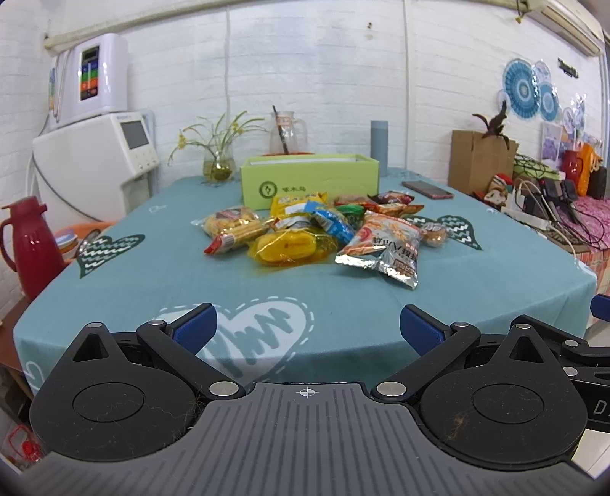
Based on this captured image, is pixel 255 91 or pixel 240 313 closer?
pixel 240 313

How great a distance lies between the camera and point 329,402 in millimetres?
56

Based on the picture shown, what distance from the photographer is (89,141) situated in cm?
64.0

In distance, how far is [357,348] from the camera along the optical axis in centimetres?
22.2

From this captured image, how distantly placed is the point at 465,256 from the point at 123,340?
405 mm

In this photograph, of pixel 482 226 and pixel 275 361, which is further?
pixel 482 226

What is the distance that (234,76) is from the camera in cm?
85.4

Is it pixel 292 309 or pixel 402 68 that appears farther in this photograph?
pixel 402 68

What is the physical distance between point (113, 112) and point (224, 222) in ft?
2.194

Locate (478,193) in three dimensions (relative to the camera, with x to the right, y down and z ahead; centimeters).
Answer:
(64.0, -17.3, 94.9)

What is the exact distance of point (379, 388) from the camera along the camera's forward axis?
6.0 centimetres

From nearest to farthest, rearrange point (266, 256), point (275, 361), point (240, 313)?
point (275, 361), point (240, 313), point (266, 256)

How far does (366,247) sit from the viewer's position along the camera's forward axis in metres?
0.318

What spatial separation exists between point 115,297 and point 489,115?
4.610 ft

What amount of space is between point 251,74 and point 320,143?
35.6 cm

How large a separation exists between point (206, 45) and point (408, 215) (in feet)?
2.965

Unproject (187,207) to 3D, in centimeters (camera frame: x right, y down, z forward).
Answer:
(-28.1, -7.1, 60.3)

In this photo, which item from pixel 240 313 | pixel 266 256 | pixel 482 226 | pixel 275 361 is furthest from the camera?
pixel 482 226

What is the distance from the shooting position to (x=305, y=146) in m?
0.908

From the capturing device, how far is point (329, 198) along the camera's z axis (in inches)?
22.29

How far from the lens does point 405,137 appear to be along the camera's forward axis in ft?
3.326

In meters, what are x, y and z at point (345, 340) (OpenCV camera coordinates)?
(0.029, 0.086, 0.230)

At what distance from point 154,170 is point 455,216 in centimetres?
99.3
